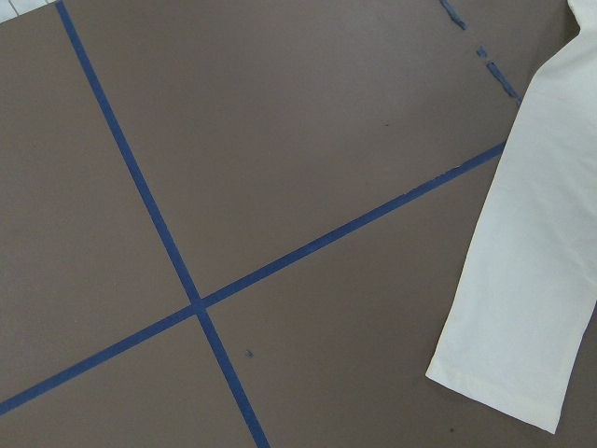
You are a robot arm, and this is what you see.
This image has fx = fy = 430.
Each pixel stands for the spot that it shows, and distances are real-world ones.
> Distance of the spot at pixel x=47, y=251 relative to the spot at pixel x=145, y=257?
97 millimetres
> Estimate the depth separation of the spot at pixel x=398, y=147 relative to the spot at pixel x=81, y=345.
60 millimetres
> Report the depth value at the spot at pixel x=528, y=175.
449 millimetres
